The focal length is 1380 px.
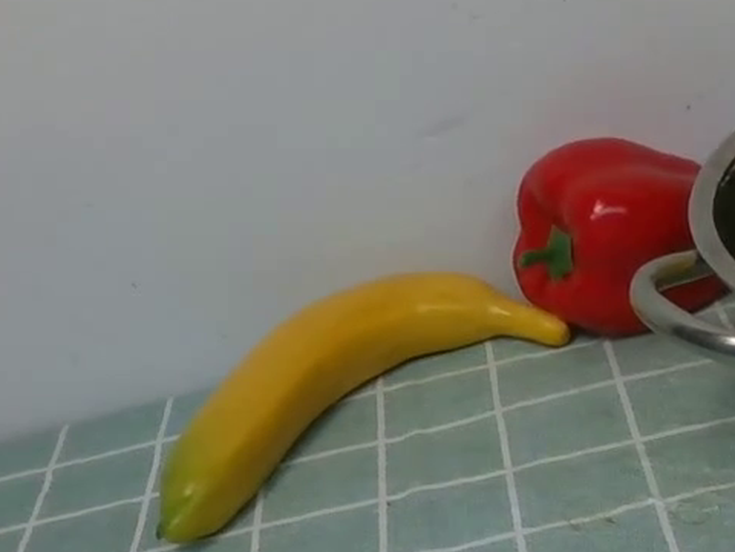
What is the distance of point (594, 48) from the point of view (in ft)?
1.822

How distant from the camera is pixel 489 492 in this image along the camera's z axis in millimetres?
473

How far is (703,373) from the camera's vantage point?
1.657ft

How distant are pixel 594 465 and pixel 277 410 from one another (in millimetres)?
125

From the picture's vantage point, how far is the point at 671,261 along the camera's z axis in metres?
0.431

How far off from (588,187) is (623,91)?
5.7 centimetres

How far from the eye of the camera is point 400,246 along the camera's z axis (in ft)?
1.935

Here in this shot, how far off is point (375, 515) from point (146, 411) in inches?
6.26

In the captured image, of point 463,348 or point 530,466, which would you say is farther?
point 463,348

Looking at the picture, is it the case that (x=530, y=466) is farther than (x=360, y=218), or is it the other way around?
(x=360, y=218)

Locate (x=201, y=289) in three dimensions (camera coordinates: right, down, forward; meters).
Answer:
(-0.071, 0.006, 0.595)

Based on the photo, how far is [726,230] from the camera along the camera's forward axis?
46.3 centimetres

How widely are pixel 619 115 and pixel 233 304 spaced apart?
0.182m

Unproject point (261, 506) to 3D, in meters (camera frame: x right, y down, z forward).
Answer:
(-0.039, 0.085, 0.505)

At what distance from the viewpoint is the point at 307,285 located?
0.596 m

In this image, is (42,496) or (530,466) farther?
(42,496)

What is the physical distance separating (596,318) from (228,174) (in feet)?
0.529

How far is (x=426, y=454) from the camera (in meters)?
0.507

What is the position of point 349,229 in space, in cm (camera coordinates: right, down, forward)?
(-0.7, -2.0, 58.5)

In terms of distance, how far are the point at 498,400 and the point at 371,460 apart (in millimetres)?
55

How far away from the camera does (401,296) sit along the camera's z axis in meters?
0.570
